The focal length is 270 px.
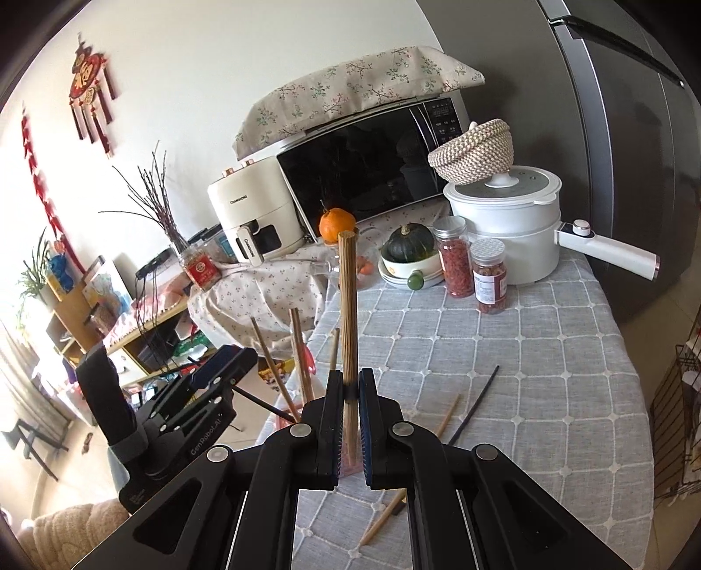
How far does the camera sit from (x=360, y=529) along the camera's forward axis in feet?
0.788

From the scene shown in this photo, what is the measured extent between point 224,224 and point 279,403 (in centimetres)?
53.7

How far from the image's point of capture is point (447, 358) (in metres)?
0.395

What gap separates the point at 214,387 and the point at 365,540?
240mm

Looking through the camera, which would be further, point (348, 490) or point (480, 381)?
point (480, 381)

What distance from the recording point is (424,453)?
0.067 m

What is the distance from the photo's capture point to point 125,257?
0.931m

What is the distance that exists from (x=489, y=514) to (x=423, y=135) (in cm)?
66.1

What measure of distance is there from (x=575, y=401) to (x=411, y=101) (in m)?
0.654

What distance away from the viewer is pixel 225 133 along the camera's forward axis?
72.8 centimetres

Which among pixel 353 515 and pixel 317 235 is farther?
pixel 317 235

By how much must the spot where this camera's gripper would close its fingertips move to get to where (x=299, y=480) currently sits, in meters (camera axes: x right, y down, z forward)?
(-0.016, 0.013, -0.064)

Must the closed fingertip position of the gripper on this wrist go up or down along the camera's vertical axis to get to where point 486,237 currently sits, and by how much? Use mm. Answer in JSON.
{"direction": "up", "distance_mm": 154}

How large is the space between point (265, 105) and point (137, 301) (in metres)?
0.970

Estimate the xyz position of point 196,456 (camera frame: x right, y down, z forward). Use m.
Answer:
(-0.103, 0.097, 0.137)

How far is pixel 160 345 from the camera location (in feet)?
2.973

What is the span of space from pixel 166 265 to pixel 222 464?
1.217 meters

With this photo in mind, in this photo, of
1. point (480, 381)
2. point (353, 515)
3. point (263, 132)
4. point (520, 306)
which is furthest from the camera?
point (263, 132)

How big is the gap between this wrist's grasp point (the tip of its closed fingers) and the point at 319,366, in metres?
0.368

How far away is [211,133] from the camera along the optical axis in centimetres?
71.9

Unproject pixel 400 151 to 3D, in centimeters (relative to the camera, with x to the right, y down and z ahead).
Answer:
(11.2, -36.5, 54.6)

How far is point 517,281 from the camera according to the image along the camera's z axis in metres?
0.422

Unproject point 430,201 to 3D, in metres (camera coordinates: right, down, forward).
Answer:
(0.198, -0.274, 0.632)

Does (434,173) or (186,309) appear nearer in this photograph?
(434,173)

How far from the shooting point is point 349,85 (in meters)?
0.430

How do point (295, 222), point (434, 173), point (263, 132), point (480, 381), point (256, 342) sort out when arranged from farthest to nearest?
point (256, 342) → point (295, 222) → point (434, 173) → point (263, 132) → point (480, 381)

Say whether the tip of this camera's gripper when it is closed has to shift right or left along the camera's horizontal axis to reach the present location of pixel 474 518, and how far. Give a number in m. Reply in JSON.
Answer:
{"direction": "right", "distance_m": 0.031}
